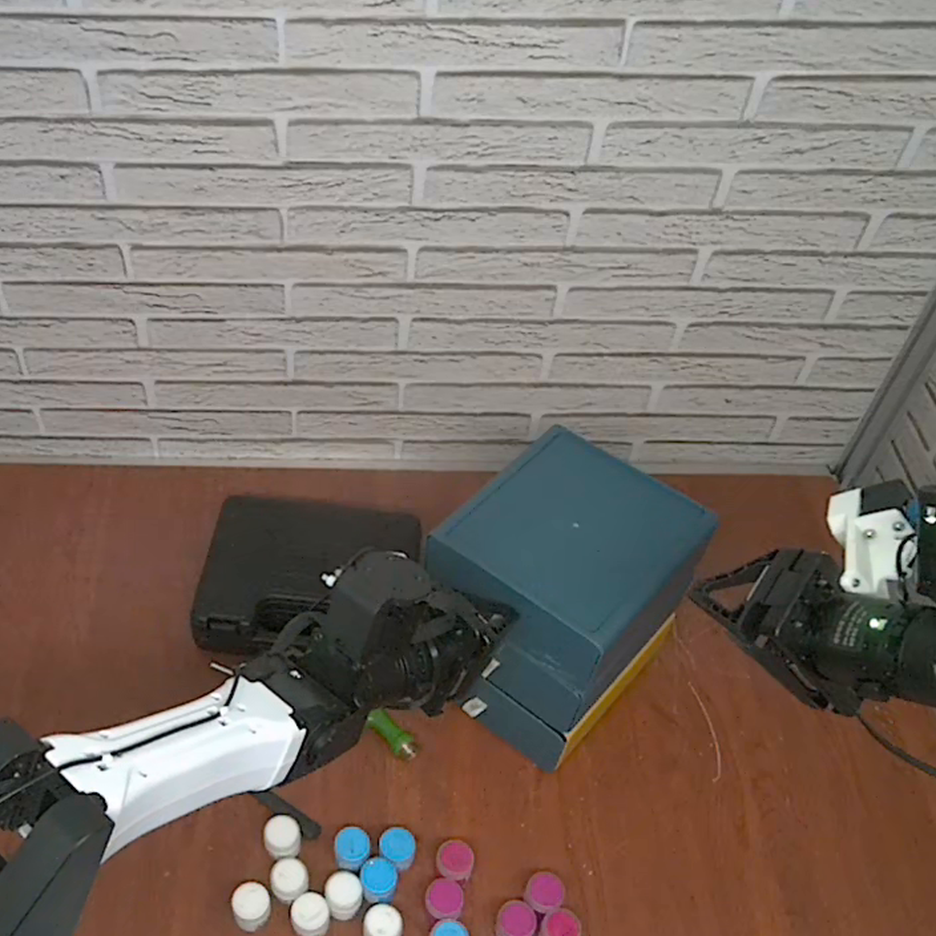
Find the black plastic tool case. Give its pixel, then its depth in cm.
(243, 547), 108.8 cm
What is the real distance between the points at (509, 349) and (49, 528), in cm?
59.3
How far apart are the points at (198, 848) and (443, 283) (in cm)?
65.0
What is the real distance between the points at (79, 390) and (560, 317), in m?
0.583
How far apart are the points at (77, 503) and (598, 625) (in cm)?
68.4
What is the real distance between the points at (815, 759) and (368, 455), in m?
0.628
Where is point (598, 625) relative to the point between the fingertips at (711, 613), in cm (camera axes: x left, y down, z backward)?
5.2, 1.6, -11.1
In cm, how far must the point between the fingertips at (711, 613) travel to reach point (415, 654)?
21.7
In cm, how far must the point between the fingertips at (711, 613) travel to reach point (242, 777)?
35.2
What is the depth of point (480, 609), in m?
0.822
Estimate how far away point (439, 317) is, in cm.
110.1
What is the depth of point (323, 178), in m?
0.973
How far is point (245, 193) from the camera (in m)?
0.985
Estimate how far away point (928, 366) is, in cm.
109.6
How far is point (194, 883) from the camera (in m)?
0.891
